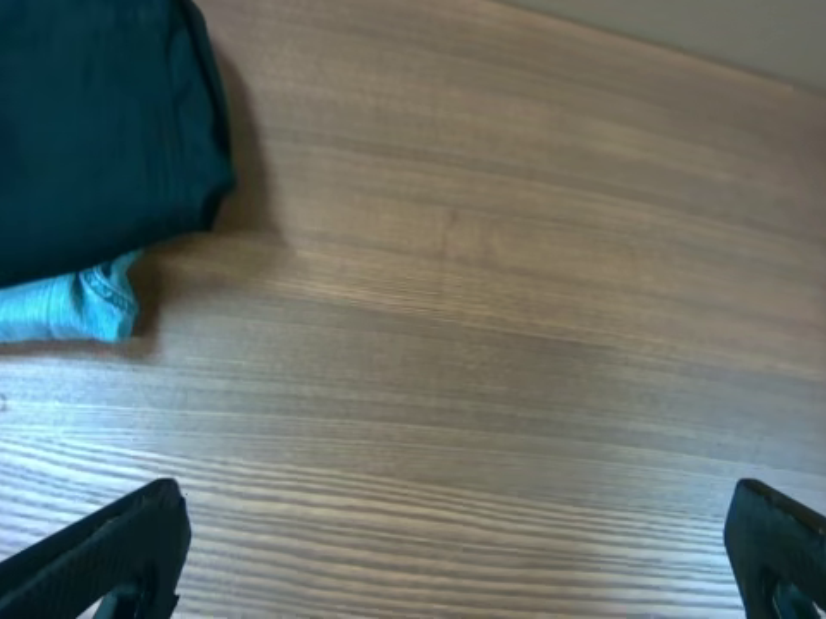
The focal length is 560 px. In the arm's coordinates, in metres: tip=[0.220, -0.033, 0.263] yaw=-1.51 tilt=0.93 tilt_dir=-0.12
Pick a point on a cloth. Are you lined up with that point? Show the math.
Cloth: pixel (76, 306)
Going straight down, the gripper lands at: (354, 559)
Gap right in the image: about -0.174 m
Gap up in the image: about 0.130 m
Image right, in the arm's axes = (cos(yaw), sin(yaw)) = (cos(-1.51), sin(-1.51)) = (0.061, -0.998)
Image up, in the arm's axes = (-sin(yaw), cos(yaw)) = (0.998, 0.061)
Move = gap right * image right + gap up * image up = -0.174 * (0.061, -0.998) + 0.130 * (0.998, 0.061) = (0.119, 0.182) m
New position = tip + move = (0.220, -0.033) + (0.119, 0.182) = (0.339, 0.149) m
Length of the move = sqrt(0.119^2 + 0.182^2) = 0.217 m
Lined up (within 0.02 m)? 0.217 >= 0.02, so no
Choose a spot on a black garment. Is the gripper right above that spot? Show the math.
Black garment: pixel (73, 155)
Going straight down, the gripper lands at: (354, 559)
Gap right in the image: about -0.186 m
Gap up in the image: about 0.209 m
Image right, in the arm's axes = (cos(yaw), sin(yaw)) = (cos(-1.51), sin(-1.51)) = (0.061, -0.998)
Image up, in the arm's axes = (-sin(yaw), cos(yaw)) = (0.998, 0.061)
Move = gap right * image right + gap up * image up = -0.186 * (0.061, -0.998) + 0.209 * (0.998, 0.061) = (0.197, 0.198) m
New position = tip + move = (0.220, -0.033) + (0.197, 0.198) = (0.417, 0.165) m
Length of the move = sqrt(0.197^2 + 0.198^2) = 0.279 m
Lined up (within 0.02 m)? 0.279 >= 0.02, so no
